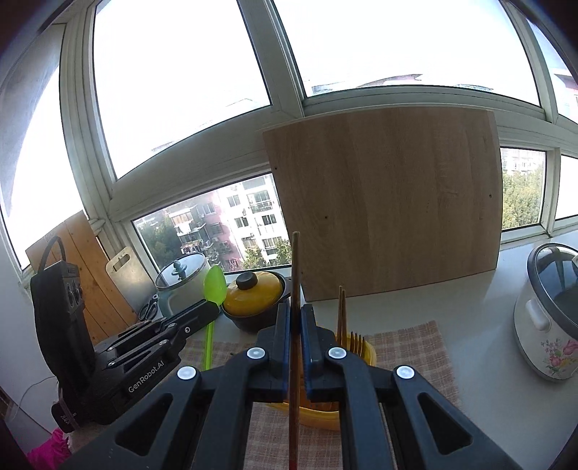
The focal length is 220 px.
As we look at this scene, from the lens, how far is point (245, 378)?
0.215ft

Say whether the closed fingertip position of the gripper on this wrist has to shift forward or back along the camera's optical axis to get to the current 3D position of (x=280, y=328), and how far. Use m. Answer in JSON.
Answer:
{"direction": "back", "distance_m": 0.031}

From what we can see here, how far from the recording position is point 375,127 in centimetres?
36.4

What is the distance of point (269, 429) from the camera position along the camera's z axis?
0.937ft

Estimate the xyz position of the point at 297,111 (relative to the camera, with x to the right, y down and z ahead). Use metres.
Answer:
(0.014, -0.294, 0.400)

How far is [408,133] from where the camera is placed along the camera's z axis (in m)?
0.353

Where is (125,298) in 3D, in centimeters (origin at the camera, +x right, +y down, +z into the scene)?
(-59.4, 16.7, 62.2)

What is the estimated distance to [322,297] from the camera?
1.781 feet

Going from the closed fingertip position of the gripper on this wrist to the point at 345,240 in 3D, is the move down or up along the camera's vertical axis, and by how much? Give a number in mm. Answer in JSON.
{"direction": "up", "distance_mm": 61}

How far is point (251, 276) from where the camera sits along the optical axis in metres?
0.494

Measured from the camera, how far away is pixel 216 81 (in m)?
0.399

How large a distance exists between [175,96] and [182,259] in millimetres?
479

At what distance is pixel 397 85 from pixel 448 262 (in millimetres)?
447

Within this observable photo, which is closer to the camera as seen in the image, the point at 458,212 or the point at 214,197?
the point at 458,212

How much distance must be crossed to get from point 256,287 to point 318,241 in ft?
0.562

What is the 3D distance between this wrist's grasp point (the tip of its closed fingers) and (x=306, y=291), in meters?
0.421

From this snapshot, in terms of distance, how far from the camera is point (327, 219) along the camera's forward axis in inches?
18.15

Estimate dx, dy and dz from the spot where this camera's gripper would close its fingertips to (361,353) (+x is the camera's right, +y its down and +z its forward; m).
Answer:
(0.089, 0.094, 0.126)

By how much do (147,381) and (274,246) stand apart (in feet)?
1.893

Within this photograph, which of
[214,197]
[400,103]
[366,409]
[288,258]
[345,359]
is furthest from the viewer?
[288,258]

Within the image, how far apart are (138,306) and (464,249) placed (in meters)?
1.050

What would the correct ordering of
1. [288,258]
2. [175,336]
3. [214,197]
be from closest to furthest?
1. [175,336]
2. [214,197]
3. [288,258]

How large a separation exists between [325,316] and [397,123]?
449 mm

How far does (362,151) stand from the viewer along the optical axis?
15.31 inches

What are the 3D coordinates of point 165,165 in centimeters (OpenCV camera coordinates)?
(-33.9, -23.4, 50.0)

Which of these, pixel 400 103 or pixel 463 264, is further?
pixel 463 264

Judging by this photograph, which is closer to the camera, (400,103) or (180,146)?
(400,103)
